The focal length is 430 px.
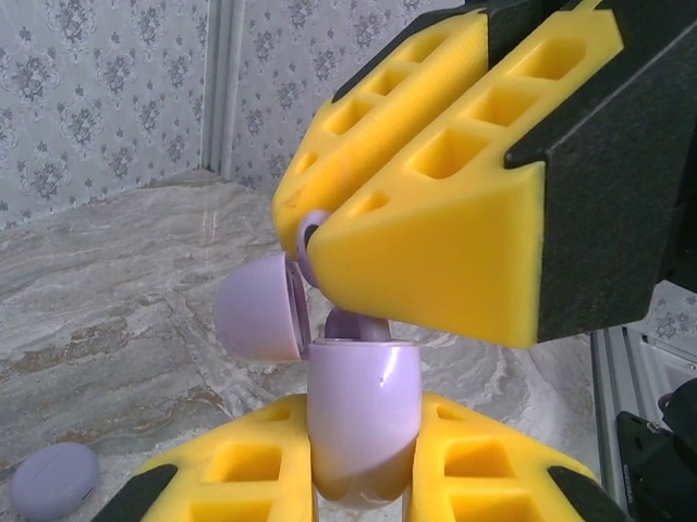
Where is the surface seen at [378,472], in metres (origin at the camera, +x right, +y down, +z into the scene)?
(0.005, 0.034, 0.069)

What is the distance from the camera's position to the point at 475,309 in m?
0.06

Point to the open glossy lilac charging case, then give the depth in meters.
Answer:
(365, 413), 0.068 meters

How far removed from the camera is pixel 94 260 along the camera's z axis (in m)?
0.50

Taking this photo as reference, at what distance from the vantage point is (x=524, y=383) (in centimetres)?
49.5

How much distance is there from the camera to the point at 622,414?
47.0 cm

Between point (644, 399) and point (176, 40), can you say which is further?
point (176, 40)

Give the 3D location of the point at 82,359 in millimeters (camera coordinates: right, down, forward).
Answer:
(-238, 89, 382)

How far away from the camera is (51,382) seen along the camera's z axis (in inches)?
14.02

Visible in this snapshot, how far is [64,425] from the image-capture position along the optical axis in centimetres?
32.8

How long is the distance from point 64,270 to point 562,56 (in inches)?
21.29

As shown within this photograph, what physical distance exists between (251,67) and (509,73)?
0.78 metres

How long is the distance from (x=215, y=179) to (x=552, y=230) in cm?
76.9

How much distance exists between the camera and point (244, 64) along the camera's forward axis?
756mm

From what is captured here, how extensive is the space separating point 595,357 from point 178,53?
76.9 centimetres

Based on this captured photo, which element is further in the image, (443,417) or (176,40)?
(176,40)

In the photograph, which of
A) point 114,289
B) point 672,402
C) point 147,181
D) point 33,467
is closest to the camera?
point 33,467

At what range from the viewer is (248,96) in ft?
2.55
